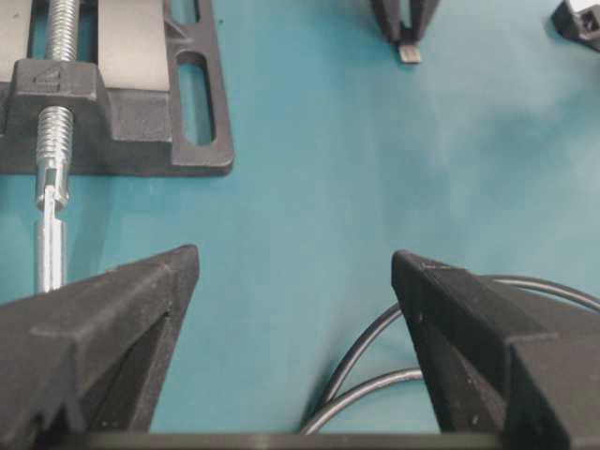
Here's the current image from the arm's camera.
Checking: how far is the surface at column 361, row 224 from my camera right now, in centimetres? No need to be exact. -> 32 cm.
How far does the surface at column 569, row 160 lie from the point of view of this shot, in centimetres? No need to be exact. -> That's 39 cm.
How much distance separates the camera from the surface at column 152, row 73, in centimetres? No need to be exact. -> Roughly 30 cm.
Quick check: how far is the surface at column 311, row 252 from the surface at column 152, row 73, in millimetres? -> My estimate is 120 mm.
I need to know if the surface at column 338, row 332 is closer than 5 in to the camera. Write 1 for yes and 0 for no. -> 0
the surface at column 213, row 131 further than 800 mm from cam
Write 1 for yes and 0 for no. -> 0
